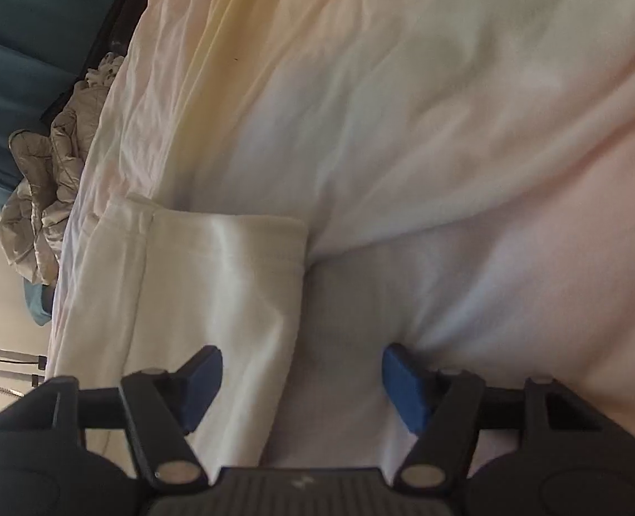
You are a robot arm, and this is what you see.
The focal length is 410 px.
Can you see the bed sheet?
Yes.
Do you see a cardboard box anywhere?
No.
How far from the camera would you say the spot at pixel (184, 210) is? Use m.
Approximately 0.283 meters.
